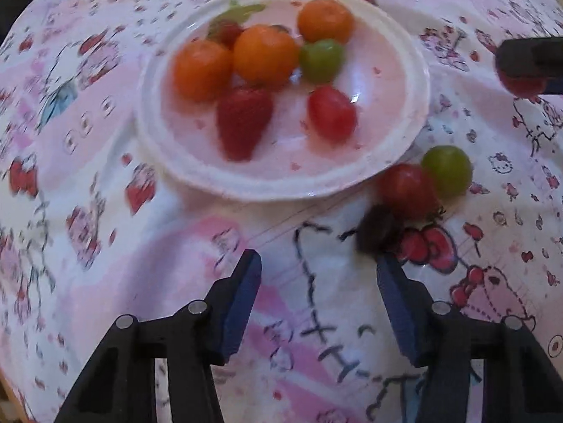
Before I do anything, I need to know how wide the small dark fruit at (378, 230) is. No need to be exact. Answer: I'd put it at 2 centimeters.
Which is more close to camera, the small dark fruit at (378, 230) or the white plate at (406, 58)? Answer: It's the small dark fruit.
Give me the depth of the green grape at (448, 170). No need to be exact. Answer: Looks like 13 centimeters.
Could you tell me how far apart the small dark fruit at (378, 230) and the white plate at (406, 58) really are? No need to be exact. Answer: Somewhere around 13 centimeters.
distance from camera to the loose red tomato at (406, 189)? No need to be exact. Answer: It's 13 centimeters away.
